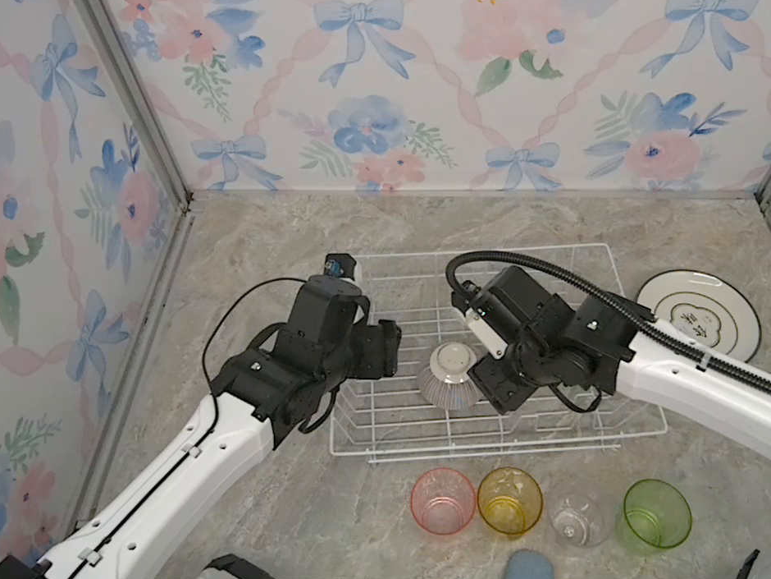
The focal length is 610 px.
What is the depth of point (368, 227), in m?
1.181
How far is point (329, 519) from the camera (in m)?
0.843
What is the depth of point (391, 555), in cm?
81.2
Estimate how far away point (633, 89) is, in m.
1.085
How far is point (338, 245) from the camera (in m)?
1.150
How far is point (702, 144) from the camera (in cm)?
118.2
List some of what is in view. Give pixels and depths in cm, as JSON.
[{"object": "clear glass cup", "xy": [583, 517], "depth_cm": 83.4}, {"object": "green translucent cup", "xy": [655, 516], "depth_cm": 83.7}, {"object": "yellow translucent cup", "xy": [509, 498], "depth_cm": 84.9}, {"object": "pink translucent cup", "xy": [443, 500], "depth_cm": 85.3}]
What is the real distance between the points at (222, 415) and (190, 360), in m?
0.530
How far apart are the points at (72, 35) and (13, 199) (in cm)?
29.8
